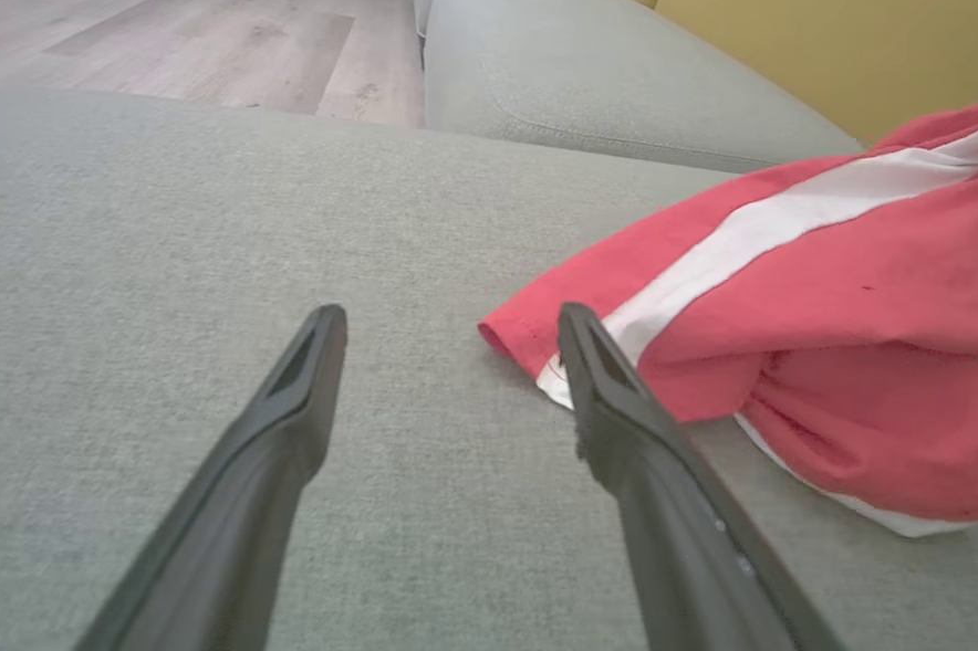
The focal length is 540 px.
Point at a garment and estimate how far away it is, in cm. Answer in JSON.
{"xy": [846, 297], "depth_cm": 18.5}
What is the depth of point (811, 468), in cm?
18.6
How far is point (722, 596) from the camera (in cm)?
5.6
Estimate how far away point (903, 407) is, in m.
0.183
